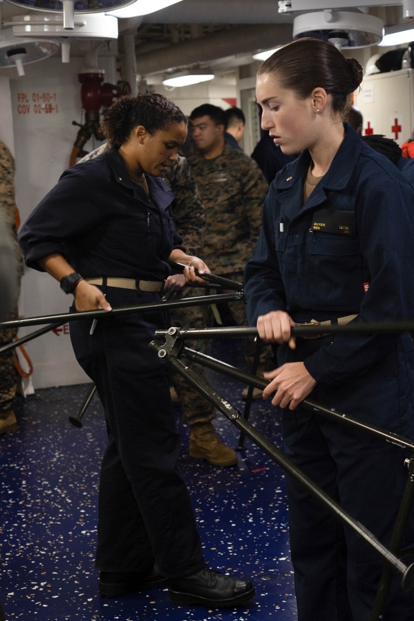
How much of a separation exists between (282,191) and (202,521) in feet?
6.66

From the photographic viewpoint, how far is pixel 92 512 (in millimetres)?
4102

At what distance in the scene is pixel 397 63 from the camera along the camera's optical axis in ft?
26.7

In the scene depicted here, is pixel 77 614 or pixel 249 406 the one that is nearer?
pixel 77 614

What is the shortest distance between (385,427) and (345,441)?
0.10 m

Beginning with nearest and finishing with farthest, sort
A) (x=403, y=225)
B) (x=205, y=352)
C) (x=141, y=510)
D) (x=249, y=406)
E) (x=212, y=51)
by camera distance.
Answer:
1. (x=403, y=225)
2. (x=141, y=510)
3. (x=249, y=406)
4. (x=205, y=352)
5. (x=212, y=51)

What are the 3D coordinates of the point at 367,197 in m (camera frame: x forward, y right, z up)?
(2.09, 0.37, 0.26)

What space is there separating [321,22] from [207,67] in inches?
260

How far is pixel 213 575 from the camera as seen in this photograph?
312 cm

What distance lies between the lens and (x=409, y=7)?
4673 millimetres

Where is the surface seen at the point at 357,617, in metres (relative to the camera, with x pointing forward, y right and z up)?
(2.16, 0.37, -0.75)

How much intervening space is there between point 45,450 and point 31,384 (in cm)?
156

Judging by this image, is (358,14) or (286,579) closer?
(286,579)

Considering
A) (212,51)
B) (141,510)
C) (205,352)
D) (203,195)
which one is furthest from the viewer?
(212,51)

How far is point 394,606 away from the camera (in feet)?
6.95

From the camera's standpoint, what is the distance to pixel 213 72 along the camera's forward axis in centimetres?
1164

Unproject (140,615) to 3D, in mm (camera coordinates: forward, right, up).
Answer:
(3076, -227, -1045)

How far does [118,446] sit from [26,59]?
3275 mm

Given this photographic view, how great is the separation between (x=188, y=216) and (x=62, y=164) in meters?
2.79

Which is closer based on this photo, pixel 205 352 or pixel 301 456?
pixel 301 456

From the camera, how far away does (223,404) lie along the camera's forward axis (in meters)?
2.12

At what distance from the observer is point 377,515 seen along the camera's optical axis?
213cm

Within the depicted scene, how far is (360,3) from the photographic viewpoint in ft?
16.1
